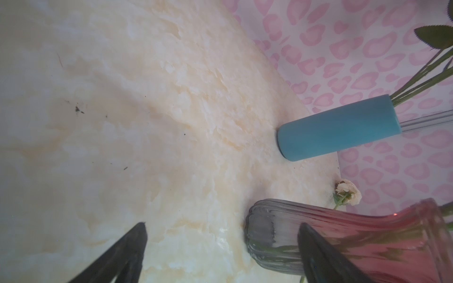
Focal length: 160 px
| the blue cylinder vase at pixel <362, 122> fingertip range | 0.345 metres |
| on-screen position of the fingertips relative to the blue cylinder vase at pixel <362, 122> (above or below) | below |
